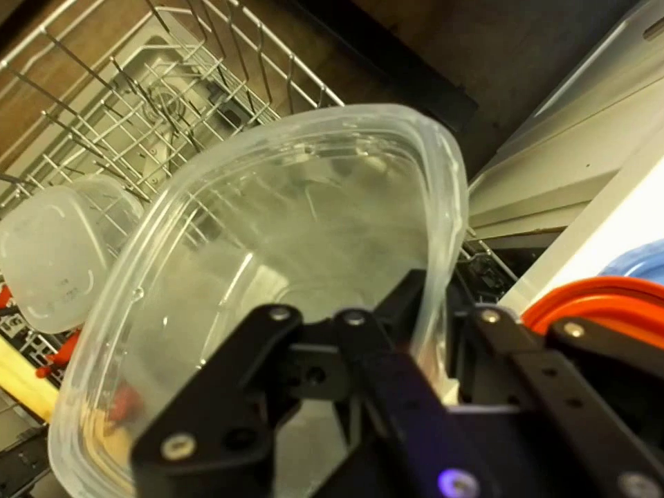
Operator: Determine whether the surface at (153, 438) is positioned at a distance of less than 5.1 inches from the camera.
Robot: yes
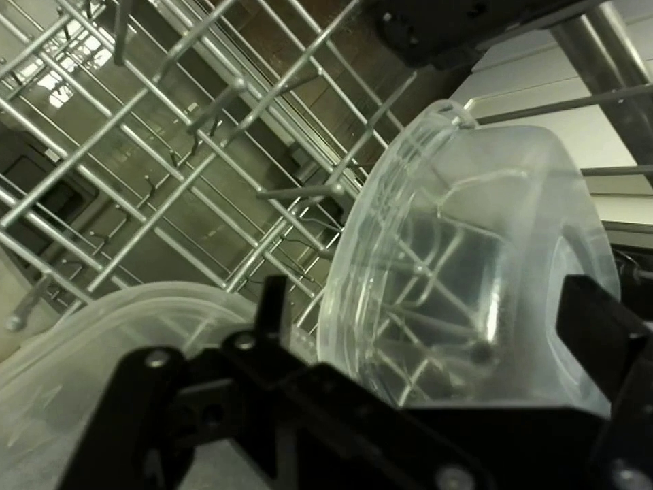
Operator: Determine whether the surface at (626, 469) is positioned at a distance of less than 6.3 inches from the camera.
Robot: yes
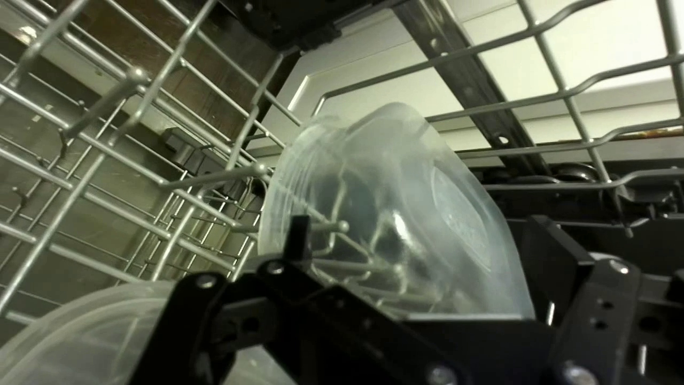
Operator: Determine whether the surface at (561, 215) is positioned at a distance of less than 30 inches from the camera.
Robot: yes
